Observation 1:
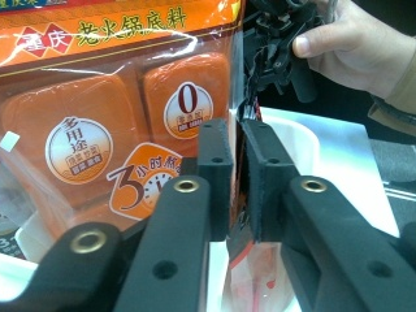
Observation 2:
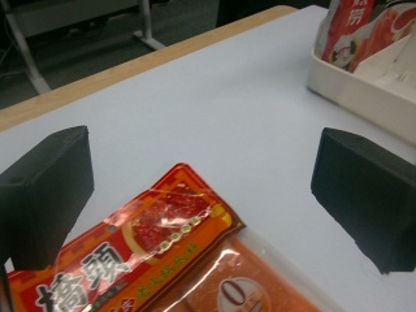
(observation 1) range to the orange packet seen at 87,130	15 centimeters.
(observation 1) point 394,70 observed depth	28 centimeters.
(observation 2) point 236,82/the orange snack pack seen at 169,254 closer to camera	The orange snack pack seen at 169,254.
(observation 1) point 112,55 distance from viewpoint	15 centimeters.
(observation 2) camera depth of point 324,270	24 centimeters.
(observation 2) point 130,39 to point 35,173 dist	212 centimeters.
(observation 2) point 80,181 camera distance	9 centimeters.
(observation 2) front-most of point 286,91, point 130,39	Point 286,91.
